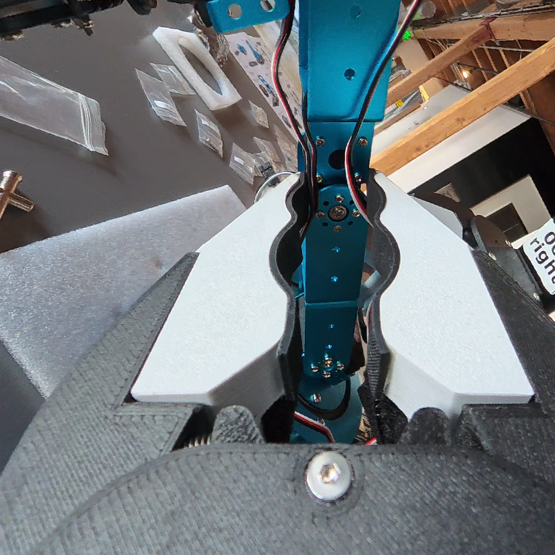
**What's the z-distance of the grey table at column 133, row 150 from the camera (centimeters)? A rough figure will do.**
33 centimeters.

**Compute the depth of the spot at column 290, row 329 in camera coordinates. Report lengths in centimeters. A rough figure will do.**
8 centimeters.

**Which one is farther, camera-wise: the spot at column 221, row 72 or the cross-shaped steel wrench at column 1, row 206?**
The spot at column 221, row 72.

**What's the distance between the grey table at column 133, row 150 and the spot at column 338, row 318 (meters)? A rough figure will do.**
0.25 meters.

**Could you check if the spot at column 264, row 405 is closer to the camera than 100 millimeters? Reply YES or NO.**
YES.

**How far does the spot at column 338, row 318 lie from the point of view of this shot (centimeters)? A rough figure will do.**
19 centimeters.

